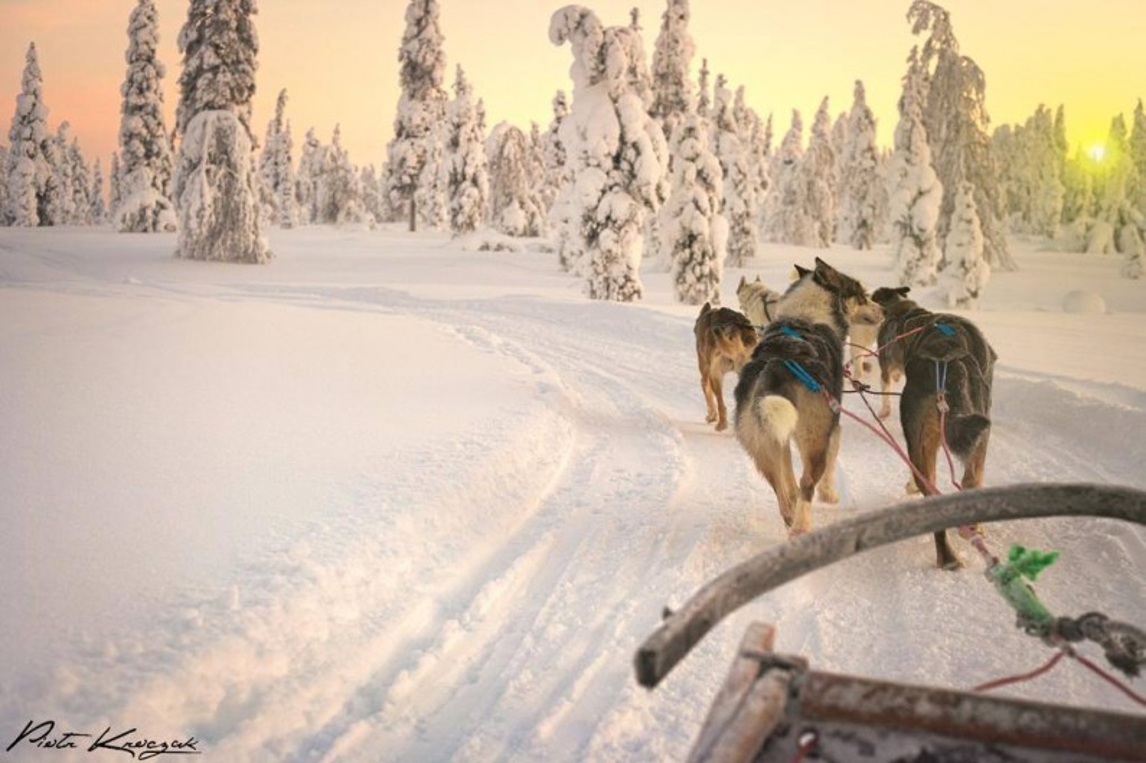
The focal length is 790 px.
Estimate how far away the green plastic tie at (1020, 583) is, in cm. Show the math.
Endpoints: (1023, 546), (1023, 620)
True size ≈ 21.0 cm
Size in pixels = 620 − 546 = 74 px
Depth = focal length × true size / size in pixels = 790 × 21.0 / 74 = 224.2 cm
